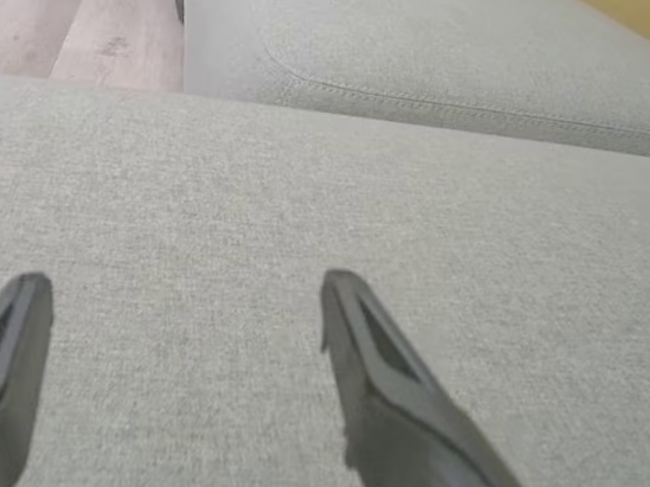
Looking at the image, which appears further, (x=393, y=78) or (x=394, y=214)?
(x=393, y=78)

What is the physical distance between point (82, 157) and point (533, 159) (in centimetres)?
25.4

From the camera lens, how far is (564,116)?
0.65 meters

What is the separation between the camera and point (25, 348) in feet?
0.28

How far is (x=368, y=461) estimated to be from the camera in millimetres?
89

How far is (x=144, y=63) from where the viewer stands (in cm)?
141.3

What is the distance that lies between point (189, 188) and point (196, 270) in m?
0.06

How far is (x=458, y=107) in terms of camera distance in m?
0.62

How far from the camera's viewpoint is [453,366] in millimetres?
227

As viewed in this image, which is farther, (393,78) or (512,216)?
(393,78)

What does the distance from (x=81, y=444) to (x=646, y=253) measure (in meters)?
0.26

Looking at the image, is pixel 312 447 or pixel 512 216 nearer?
pixel 312 447

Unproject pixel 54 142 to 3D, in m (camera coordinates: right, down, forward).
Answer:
(-0.120, -0.046, 0.290)

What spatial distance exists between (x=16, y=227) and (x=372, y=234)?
0.14 metres

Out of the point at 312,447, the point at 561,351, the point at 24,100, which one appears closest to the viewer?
the point at 312,447

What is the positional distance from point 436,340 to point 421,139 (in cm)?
19.6

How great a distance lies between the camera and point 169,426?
177 millimetres

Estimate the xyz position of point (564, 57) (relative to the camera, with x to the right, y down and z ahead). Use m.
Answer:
(0.224, -0.178, 0.708)

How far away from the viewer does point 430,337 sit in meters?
0.24

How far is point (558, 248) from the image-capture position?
30.9cm

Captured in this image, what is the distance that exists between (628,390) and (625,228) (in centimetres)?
12.3

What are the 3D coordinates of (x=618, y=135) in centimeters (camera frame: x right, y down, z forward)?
(25.4, -9.5, 66.1)

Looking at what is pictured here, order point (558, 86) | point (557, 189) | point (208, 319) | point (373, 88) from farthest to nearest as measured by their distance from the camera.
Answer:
point (558, 86), point (373, 88), point (557, 189), point (208, 319)
